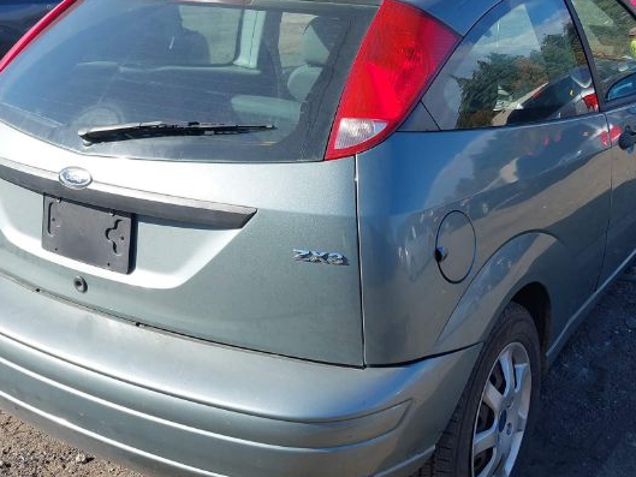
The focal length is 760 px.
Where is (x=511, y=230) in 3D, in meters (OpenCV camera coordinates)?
(0.56, -0.02, 2.17)

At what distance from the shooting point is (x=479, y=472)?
7.85 feet

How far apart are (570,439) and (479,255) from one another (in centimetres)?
124

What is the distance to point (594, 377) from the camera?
3281 mm

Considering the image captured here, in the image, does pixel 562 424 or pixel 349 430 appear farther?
pixel 562 424

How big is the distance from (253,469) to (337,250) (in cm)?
56

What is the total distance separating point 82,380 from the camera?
200 cm

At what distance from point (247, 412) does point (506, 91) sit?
121 cm

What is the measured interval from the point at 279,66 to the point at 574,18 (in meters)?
1.36

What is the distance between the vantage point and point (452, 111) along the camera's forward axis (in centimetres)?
201

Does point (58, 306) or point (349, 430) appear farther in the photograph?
point (58, 306)

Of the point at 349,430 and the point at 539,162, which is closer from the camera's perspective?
the point at 349,430

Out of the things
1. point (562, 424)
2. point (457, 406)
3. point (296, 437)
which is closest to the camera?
point (296, 437)

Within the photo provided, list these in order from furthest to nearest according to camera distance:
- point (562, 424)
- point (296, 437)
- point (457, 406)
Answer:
1. point (562, 424)
2. point (457, 406)
3. point (296, 437)

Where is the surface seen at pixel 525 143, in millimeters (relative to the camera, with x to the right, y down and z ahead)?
(628, -287, 2264)

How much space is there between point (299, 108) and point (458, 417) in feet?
3.09

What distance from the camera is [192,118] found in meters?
2.00

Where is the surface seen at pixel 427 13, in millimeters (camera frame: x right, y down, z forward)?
(295, -606, 2014)

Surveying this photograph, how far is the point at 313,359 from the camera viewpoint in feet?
6.08

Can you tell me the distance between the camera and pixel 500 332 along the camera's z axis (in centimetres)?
221

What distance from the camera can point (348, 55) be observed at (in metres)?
1.93

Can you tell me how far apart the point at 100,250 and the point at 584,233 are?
5.56ft

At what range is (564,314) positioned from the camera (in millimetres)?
2742
